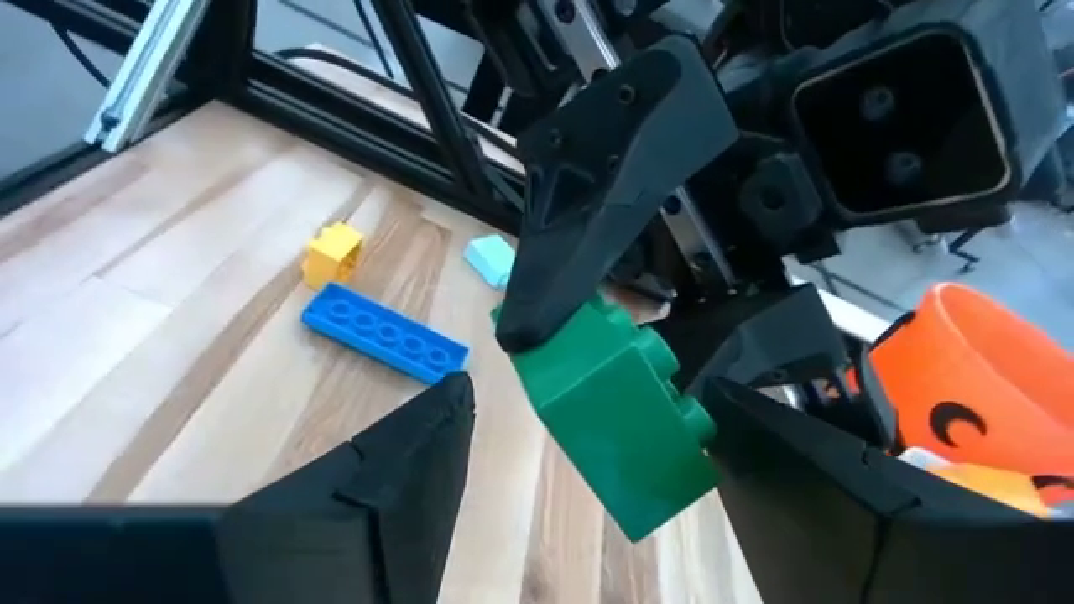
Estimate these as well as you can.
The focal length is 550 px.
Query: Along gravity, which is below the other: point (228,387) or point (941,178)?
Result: point (228,387)
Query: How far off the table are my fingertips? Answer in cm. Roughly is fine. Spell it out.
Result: nineteen centimetres
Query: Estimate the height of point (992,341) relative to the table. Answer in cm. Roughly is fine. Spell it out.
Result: twelve centimetres
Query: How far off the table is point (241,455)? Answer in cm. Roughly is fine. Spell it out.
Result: zero centimetres
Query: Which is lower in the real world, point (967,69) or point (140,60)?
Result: point (140,60)
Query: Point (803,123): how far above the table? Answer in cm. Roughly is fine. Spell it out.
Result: twenty-three centimetres
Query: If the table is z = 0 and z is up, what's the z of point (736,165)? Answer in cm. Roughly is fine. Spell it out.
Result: twenty-two centimetres
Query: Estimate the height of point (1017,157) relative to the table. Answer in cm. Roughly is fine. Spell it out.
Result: twenty-five centimetres
